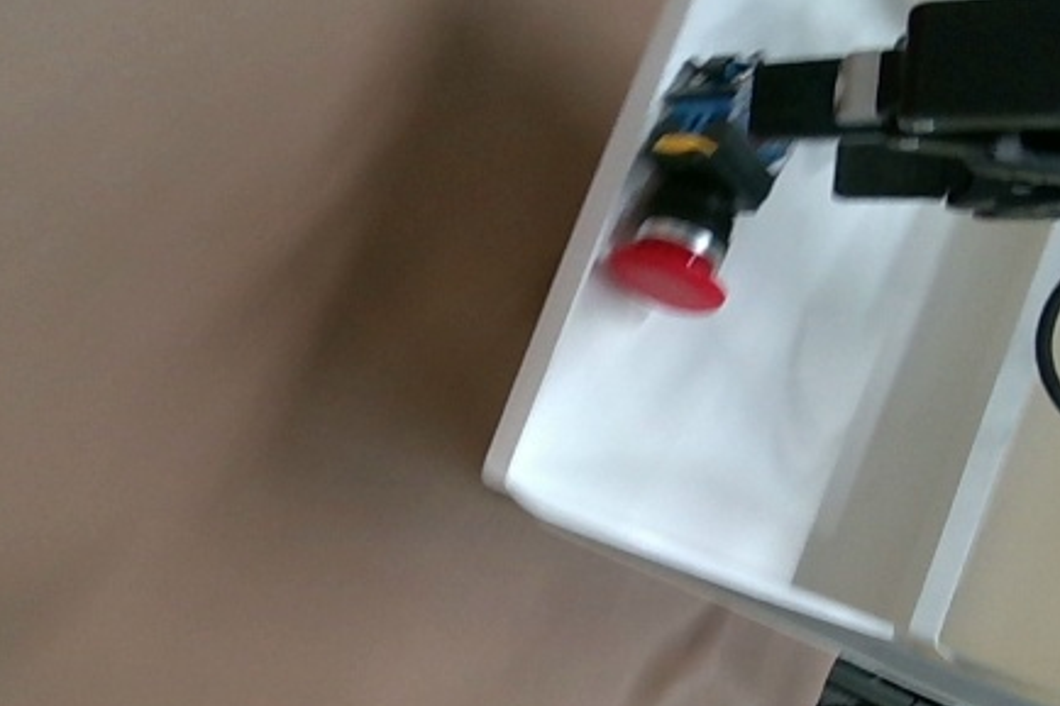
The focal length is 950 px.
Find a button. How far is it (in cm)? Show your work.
Pixel: (682, 213)
Edge pixels: (649, 301), (755, 57)
Apparent size = √((755 − 649)² + (301 − 57)²) = 266 px
Physical size ≈ 8.4 cm
Depth = focal length × physical size / apparent size = 950 × 8.4 / 266 = 30.0 cm
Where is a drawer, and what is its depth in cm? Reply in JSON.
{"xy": [792, 382], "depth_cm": 41.0}
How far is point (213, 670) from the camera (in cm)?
41.6
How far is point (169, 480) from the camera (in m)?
0.38
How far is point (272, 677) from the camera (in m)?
0.44
